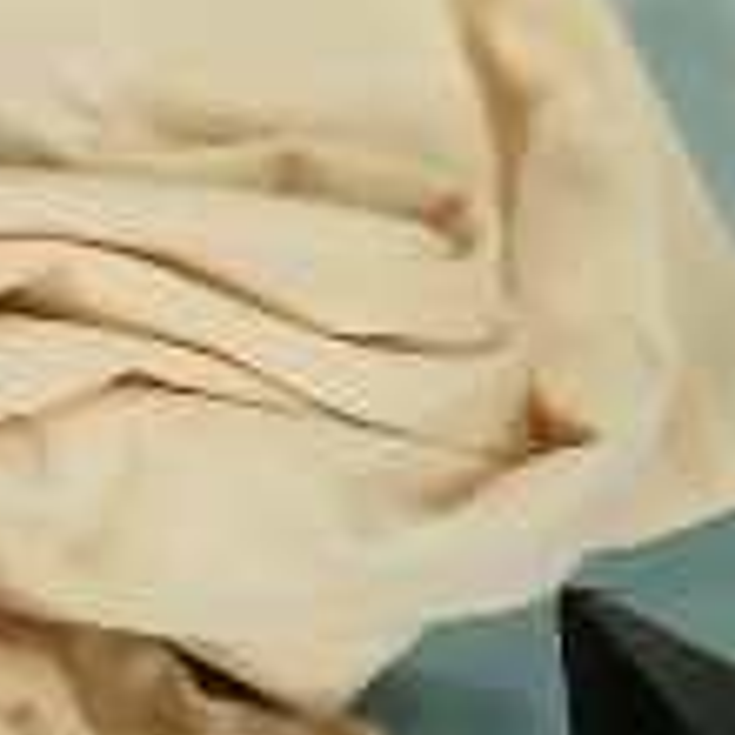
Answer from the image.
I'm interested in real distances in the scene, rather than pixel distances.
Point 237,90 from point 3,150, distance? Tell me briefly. Estimated: 4.8 centimetres.
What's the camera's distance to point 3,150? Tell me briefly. About 31.3 centimetres.
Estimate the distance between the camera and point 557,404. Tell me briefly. About 32.2 centimetres.
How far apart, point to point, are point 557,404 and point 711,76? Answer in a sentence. It comes to 7.7 centimetres.
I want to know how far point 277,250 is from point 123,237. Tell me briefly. Just about 2.9 centimetres.
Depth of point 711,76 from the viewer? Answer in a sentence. It's 33.8 centimetres away.
